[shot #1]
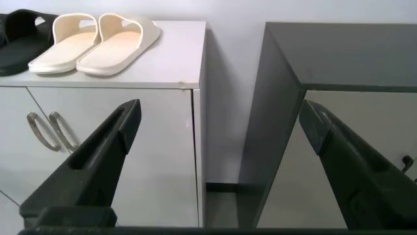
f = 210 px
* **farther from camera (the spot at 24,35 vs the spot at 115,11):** spot at 115,11
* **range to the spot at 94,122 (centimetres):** 38
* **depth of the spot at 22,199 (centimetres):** 54
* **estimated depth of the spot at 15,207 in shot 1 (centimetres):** 59
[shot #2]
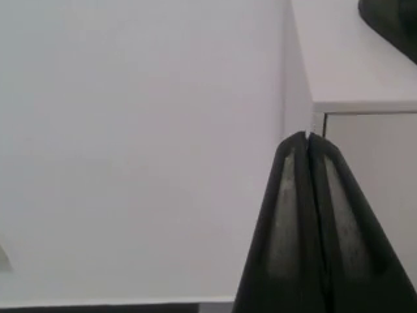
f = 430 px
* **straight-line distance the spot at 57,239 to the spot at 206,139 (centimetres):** 34
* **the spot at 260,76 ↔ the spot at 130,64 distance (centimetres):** 16
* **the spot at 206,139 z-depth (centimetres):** 62
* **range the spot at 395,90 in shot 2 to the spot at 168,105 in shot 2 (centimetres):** 37
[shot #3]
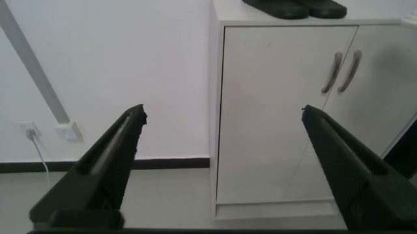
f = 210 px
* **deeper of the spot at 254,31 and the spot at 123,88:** spot at 123,88
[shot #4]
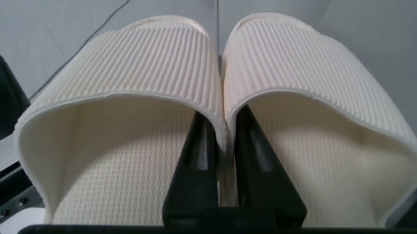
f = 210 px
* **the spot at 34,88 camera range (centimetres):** 89
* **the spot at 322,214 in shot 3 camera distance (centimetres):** 85
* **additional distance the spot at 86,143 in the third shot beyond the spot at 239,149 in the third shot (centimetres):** 30
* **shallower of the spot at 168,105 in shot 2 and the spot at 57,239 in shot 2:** spot at 168,105 in shot 2
